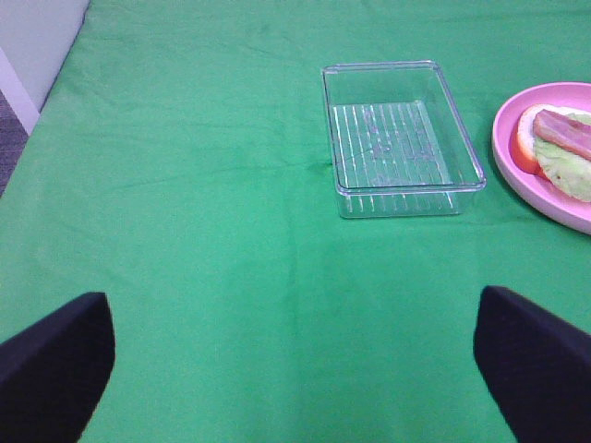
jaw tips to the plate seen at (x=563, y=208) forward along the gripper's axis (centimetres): 28.3
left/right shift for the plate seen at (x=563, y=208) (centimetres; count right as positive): +24.9
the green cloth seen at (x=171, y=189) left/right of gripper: left
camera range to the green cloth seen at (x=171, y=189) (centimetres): 47.2
